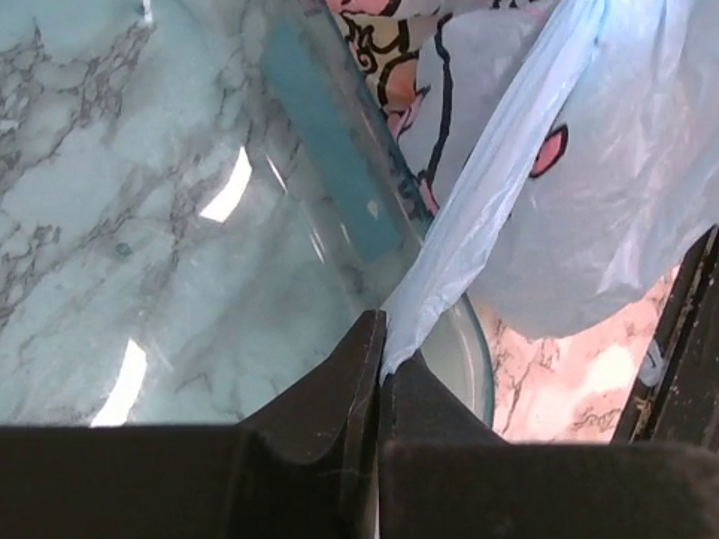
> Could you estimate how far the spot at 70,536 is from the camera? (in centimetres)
3.1 cm
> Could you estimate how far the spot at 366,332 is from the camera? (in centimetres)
12.8 cm
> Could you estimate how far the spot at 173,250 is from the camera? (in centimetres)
31.9 cm
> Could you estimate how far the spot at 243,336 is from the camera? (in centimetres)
32.3 cm
